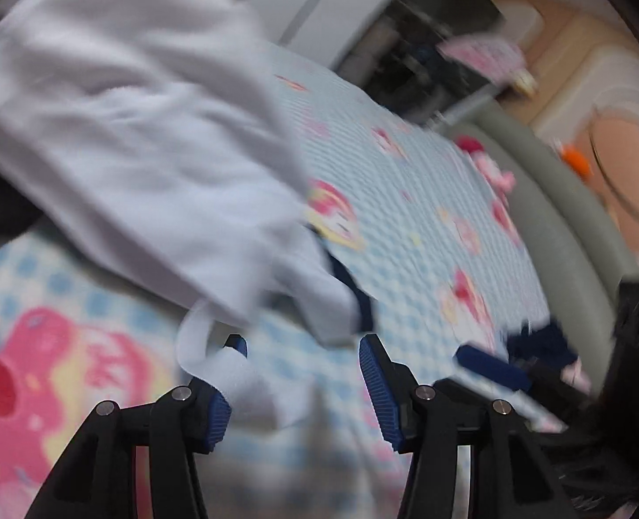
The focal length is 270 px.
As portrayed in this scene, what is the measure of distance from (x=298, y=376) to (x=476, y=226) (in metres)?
0.72

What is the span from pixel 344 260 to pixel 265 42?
3.600 ft

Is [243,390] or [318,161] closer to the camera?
[243,390]

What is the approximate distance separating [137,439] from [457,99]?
8.519ft

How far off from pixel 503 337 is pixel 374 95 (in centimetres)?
194.3

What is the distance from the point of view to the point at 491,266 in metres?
0.60

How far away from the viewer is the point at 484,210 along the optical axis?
0.75 m

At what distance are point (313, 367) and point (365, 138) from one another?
0.61 metres

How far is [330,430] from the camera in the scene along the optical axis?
0.14 m

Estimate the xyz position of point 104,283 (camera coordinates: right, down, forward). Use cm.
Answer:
(-11.3, 1.1, 11.1)

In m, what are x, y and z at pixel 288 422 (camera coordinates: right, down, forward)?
(-0.016, 0.089, 0.130)

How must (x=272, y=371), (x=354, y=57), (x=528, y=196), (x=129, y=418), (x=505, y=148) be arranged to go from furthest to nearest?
1. (x=354, y=57)
2. (x=505, y=148)
3. (x=528, y=196)
4. (x=272, y=371)
5. (x=129, y=418)

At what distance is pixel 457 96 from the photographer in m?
1.80

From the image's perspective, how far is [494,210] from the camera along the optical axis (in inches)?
31.10

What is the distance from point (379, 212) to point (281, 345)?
0.28 meters

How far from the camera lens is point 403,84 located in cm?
172.0

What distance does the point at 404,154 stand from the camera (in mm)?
783

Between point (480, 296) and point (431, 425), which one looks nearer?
point (431, 425)

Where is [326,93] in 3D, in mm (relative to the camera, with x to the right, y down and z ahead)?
(30, -514, 735)

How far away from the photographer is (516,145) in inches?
39.06

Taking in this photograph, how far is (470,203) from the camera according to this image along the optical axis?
74.1 centimetres

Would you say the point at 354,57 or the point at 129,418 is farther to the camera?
the point at 354,57

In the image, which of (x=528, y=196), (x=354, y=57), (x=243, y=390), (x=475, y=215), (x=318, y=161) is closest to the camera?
(x=243, y=390)
